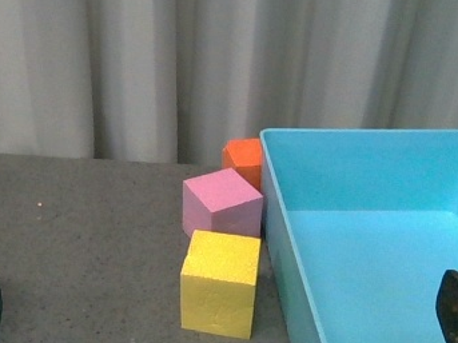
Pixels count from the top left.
1. How wide must the gripper open to fit around the block at pixel (219, 275) (m)? A rough figure will do.
0.06 m
2. How far away does the turquoise bin at pixel (375, 211) sit from the point where this was shot (m)? A rough figure will do.
0.60 m
3. If you stretched a string from the turquoise bin at pixel (375, 211) straight to the block at pixel (219, 275), how long would it be (m)? A rough figure will do.
0.27 m
